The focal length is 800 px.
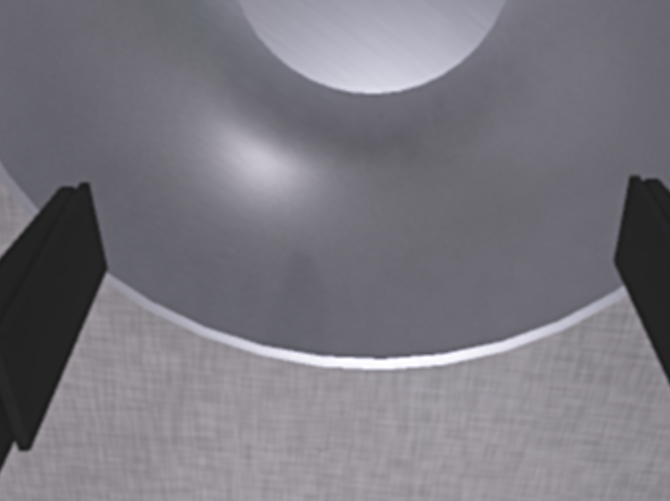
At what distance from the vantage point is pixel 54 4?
19.5cm

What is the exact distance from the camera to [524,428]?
31.1 centimetres

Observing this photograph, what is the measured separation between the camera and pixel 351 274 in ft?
0.759

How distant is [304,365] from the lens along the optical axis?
11.76 inches

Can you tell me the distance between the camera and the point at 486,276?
22.3 cm

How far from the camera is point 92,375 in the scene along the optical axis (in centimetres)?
30.8

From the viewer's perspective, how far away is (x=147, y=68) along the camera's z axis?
0.217 metres

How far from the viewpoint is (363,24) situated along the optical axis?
0.219 metres

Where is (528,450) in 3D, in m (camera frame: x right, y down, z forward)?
(0.075, 0.077, 0.318)

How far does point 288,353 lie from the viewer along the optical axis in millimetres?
217

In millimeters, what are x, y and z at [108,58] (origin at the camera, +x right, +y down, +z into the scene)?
(-60, -51, 210)
